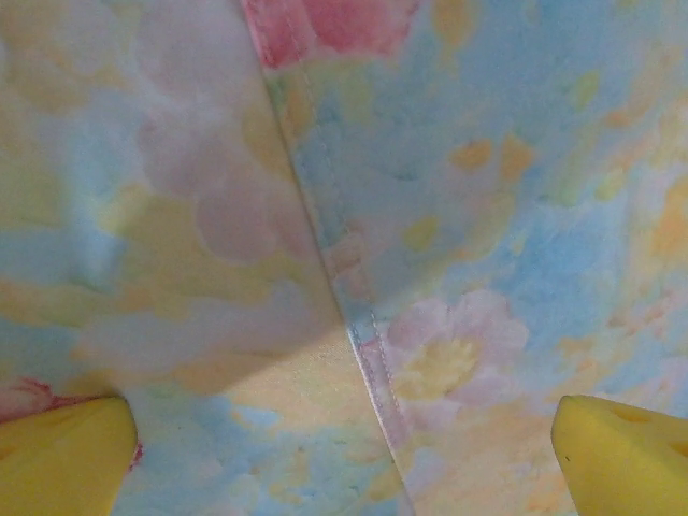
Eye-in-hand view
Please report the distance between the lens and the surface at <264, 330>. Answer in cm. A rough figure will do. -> About 9 cm
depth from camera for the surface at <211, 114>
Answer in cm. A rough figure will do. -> About 7 cm
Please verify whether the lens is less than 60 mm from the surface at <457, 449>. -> No
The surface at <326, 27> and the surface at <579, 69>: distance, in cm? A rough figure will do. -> About 6 cm
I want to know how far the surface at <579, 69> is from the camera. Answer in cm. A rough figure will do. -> About 9 cm
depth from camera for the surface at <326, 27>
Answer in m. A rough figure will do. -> About 0.07 m
